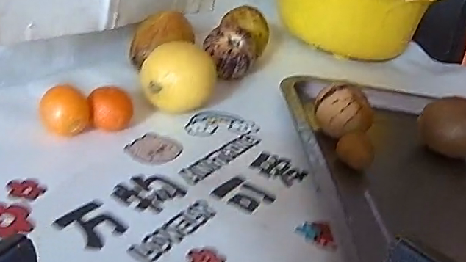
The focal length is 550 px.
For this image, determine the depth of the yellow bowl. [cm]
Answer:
The distance between the camera and the yellow bowl comes out to 57.6cm.
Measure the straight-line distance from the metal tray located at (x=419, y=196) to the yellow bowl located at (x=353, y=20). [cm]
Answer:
The direct distance between the metal tray located at (x=419, y=196) and the yellow bowl located at (x=353, y=20) works out to 26.0cm.
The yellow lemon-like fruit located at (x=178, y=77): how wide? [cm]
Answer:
Width-wise, the yellow lemon-like fruit located at (x=178, y=77) comes in at 5.7cm.
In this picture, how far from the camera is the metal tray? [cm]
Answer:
From the viewpoint of this photo, the metal tray is 37.2cm away.
